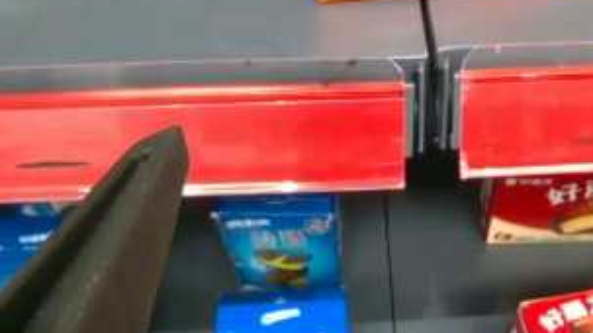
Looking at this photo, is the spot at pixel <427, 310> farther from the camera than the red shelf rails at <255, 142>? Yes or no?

yes

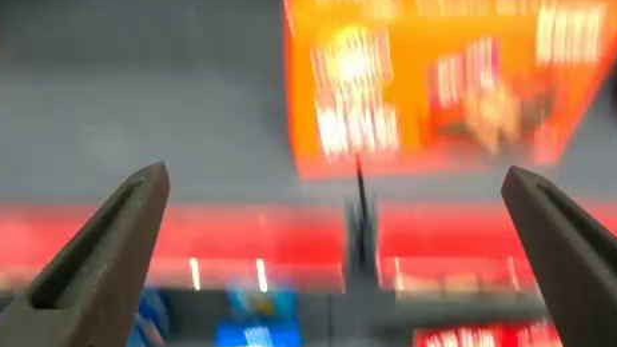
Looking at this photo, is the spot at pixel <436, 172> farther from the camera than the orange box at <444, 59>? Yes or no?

yes

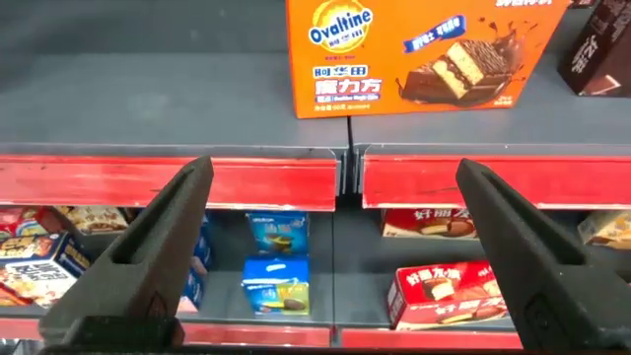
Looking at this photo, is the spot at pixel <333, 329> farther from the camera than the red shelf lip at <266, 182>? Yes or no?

yes

